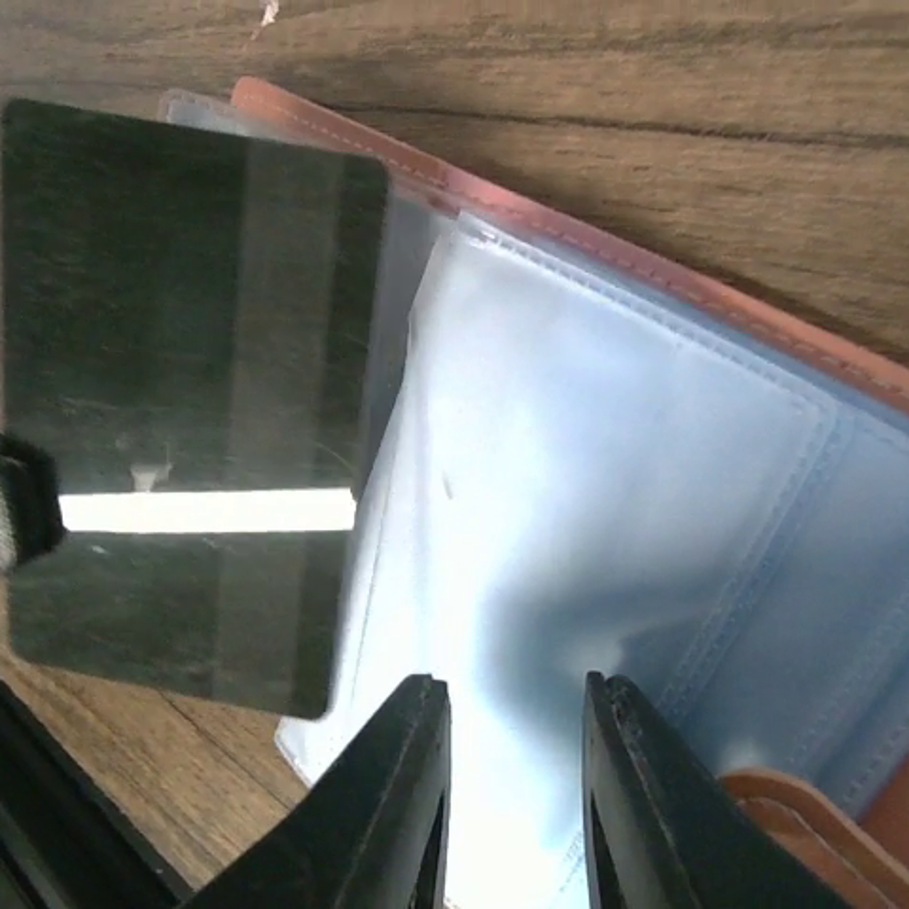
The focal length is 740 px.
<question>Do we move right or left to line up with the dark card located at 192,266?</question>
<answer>left</answer>
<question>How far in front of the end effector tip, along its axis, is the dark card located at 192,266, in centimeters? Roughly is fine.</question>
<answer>3</answer>
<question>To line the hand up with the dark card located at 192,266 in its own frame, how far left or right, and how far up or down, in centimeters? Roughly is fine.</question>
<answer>left by 4, up by 5</answer>
